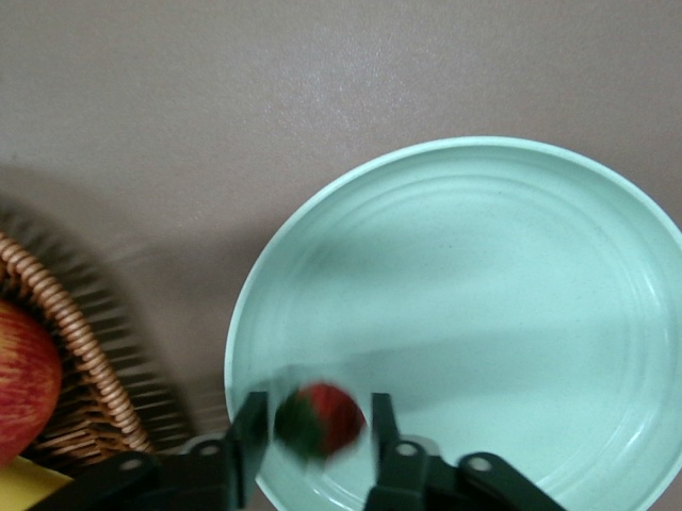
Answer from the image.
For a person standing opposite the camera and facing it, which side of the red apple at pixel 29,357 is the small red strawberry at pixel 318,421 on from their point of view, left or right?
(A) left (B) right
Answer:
A
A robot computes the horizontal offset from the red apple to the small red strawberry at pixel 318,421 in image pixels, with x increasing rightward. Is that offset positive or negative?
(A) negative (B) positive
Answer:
B
